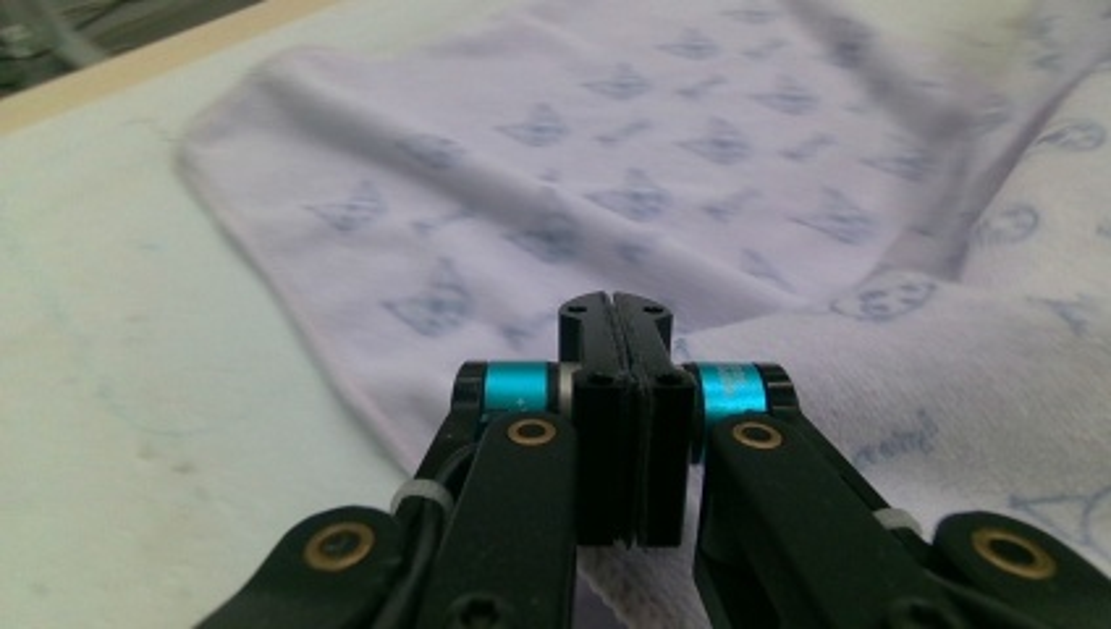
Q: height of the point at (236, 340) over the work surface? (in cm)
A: 0.0
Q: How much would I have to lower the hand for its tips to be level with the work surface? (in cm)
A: 6.4
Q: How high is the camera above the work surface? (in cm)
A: 16.0
